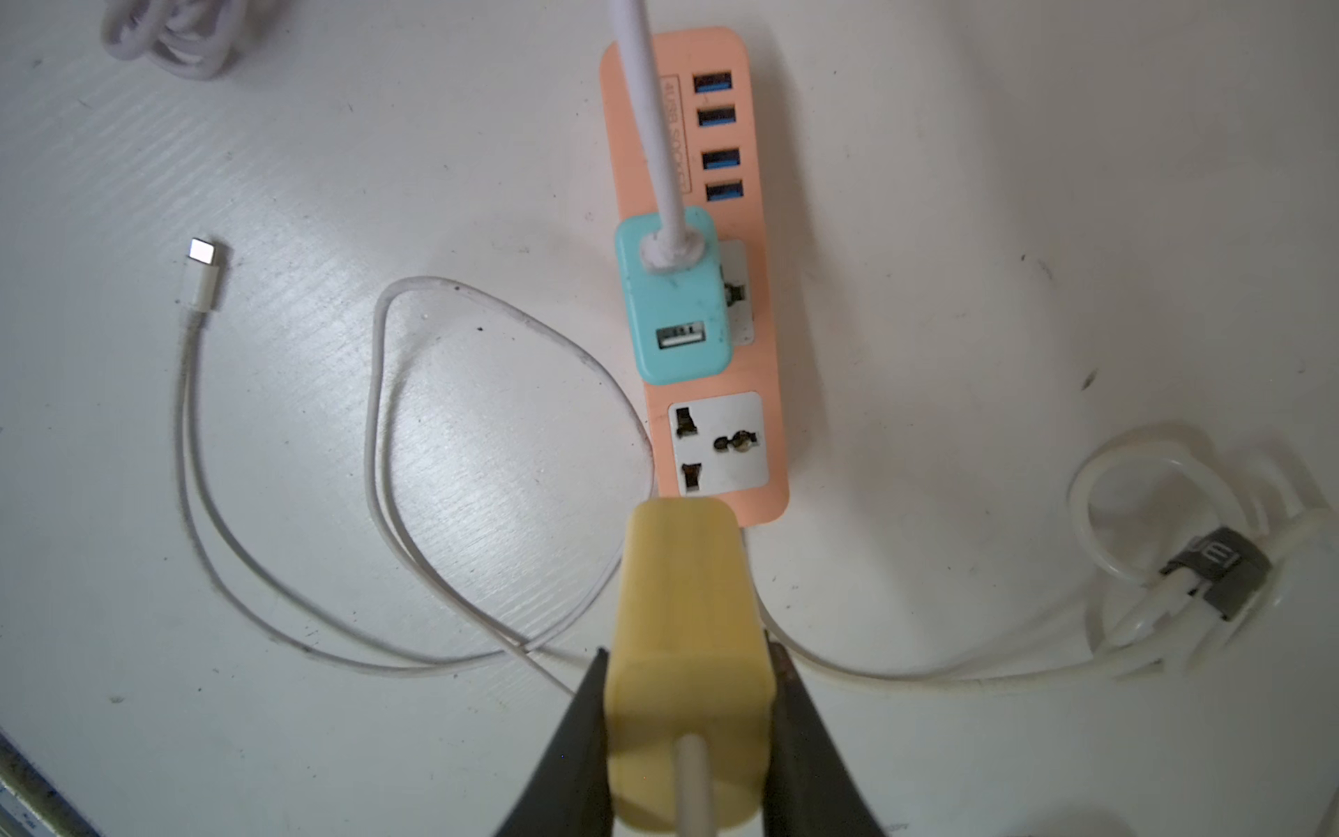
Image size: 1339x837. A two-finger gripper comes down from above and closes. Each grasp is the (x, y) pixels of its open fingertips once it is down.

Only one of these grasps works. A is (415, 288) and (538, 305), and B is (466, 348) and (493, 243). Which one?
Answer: B

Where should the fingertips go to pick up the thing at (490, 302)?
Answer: [[471, 331], [492, 262]]

